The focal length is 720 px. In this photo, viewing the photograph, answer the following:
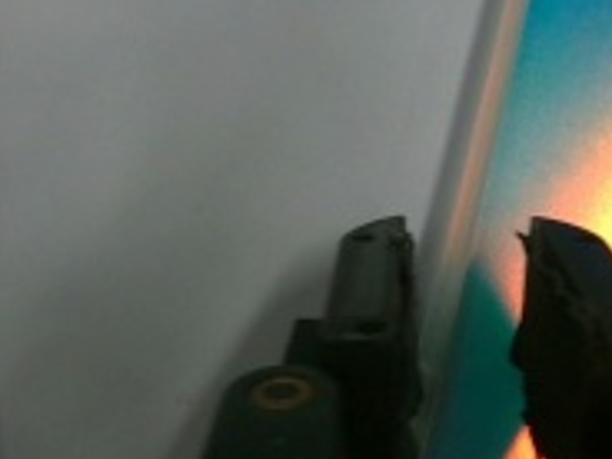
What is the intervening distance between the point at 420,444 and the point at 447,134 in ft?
0.17

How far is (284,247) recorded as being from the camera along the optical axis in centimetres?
11.6

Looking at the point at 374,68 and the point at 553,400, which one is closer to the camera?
the point at 553,400

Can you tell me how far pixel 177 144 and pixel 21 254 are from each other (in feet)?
0.10

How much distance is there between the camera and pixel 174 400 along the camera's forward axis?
11.0 centimetres

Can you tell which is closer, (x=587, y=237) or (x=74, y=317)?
(x=587, y=237)

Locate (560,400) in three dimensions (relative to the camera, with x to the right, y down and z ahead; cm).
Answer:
(2.8, 1.9, 7.7)

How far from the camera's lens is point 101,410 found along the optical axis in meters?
0.11

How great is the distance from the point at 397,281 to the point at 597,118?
0.188ft

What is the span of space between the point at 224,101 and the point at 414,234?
1.52 inches

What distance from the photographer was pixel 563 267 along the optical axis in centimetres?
8.1

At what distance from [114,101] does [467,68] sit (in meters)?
0.06

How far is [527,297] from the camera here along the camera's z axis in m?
0.09

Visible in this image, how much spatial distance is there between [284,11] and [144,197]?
0.04m

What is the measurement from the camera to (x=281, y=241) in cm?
11.6

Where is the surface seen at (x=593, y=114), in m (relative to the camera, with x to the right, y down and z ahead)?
(0.049, -0.020, 0.119)

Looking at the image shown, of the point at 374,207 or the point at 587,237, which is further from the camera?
the point at 374,207

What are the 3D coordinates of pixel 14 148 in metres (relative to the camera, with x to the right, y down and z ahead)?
(-0.046, -0.013, 0.123)

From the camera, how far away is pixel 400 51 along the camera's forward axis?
0.12 m

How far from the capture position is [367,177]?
0.12 metres

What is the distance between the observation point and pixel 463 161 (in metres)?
0.12
